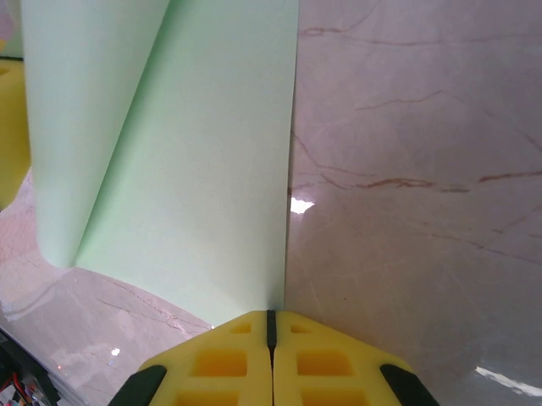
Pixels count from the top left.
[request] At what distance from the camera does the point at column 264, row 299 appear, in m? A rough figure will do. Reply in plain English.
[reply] The depth is 0.09 m.
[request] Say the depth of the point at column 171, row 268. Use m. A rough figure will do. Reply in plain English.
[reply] Looks like 0.11 m.
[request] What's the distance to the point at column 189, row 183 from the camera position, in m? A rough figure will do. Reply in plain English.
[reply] Somewhere near 0.09 m.
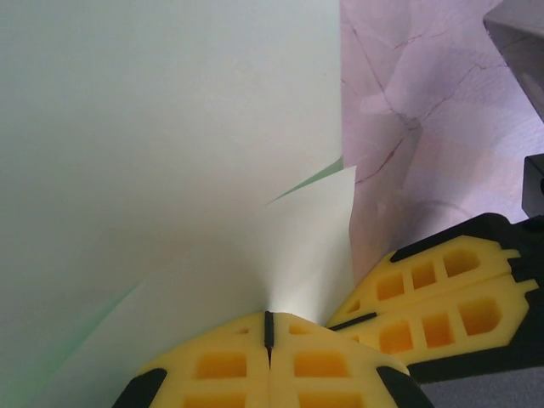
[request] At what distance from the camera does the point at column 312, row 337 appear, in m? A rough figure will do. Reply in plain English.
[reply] The depth is 0.07 m.
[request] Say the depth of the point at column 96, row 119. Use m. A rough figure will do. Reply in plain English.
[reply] Looks like 0.05 m.
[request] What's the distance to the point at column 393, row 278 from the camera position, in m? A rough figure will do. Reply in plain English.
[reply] Somewhere near 0.12 m.
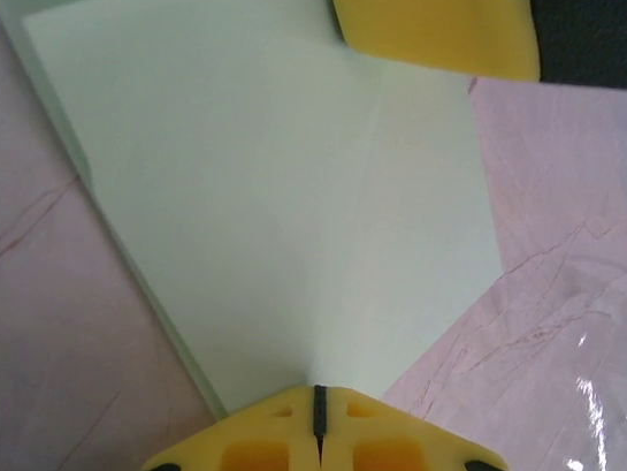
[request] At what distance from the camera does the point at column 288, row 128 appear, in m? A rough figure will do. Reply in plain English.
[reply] The depth is 0.09 m.
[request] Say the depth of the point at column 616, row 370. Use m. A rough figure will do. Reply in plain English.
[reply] Looks like 0.21 m.
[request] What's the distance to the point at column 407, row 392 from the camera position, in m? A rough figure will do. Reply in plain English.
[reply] Somewhere near 0.12 m.
